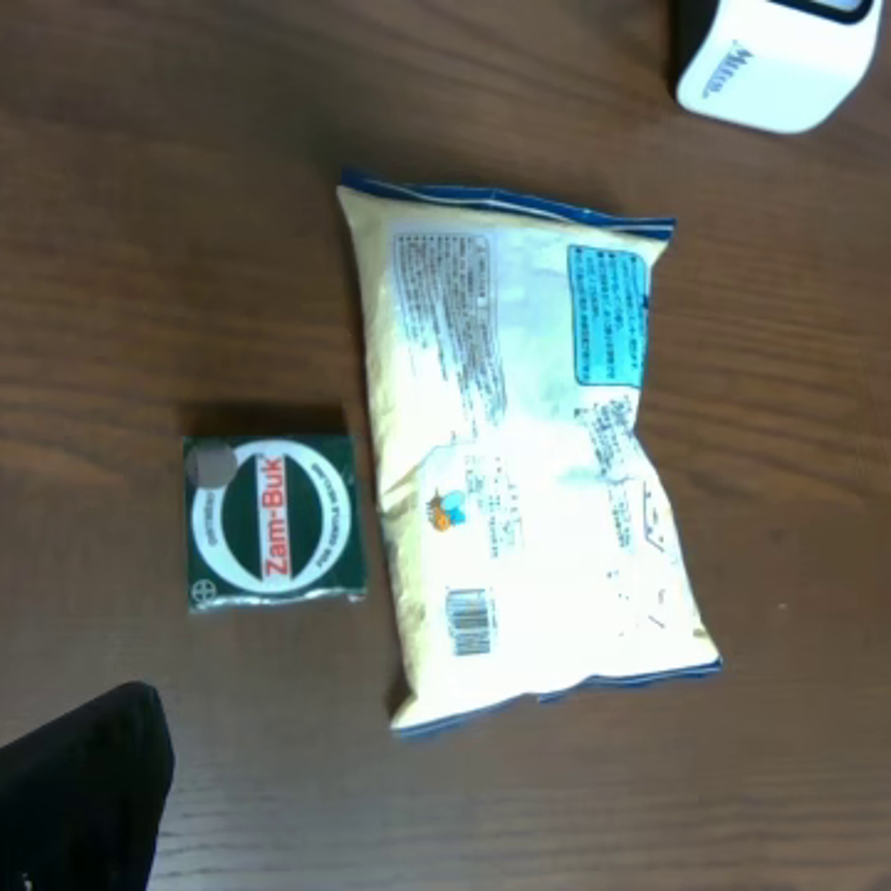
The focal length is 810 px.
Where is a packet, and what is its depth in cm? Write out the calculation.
Position in the image: (548, 607)
Edge pixels: (505, 193), (556, 690)
Size in the image = sqrt((556 - 505)**2 + (690 - 193)**2) = 500 px
Physical size ~ 19.4 cm
Depth = focal length * physical size / size in the image = 810 * 19.4 / 500 = 31.4 cm
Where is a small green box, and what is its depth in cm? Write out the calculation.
Position in the image: (273, 483)
Edge pixels: (188, 524), (359, 518)
Size in the image = sqrt((359 - 188)**2 + (524 - 518)**2) = 171 px
Physical size ~ 6.0 cm
Depth = focal length * physical size / size in the image = 810 * 6.0 / 171 = 28.4 cm
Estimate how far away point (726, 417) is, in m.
0.40
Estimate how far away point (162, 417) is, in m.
0.31
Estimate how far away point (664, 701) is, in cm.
36.1
